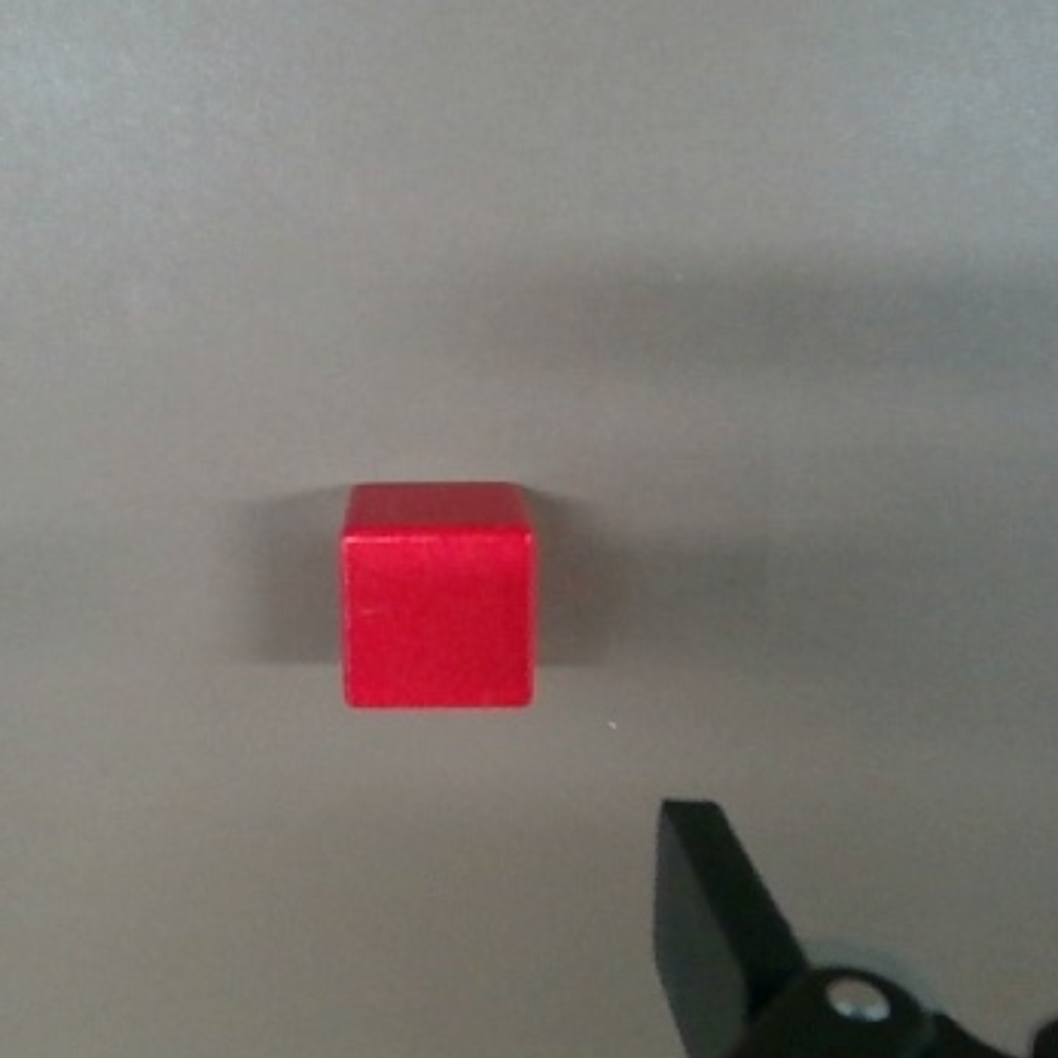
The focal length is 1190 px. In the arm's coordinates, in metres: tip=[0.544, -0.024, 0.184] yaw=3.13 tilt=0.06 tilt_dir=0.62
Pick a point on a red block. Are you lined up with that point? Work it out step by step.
Red block: at (440, 556)
Where the gripper would land: (371, 598)
Offset right in the picture ≈ 0.019 m
Offset up in the picture ≈ 0.011 m
Picture right, in the arm's axes = (cos(yaw), sin(yaw)) = (cos(3.13), sin(3.13)) = (-1.000, 0.012)
Picture up, in the arm's axes = (-sin(yaw), cos(yaw)) = (-0.012, -1.000)
Move = offset right × picture right + offset up × picture up = 0.019 × (-1.000, 0.012) + 0.011 × (-0.012, -1.000) = (-0.019, -0.011) m
Goal = tip + move = (0.544, -0.024) + (-0.019, -0.011) = (0.525, -0.035) m
Distance to move = √((-0.019)² + (-0.011)²) = 0.022 m
Lined up (within 0.02 m)? 0.022 ≥ 0.02, so no
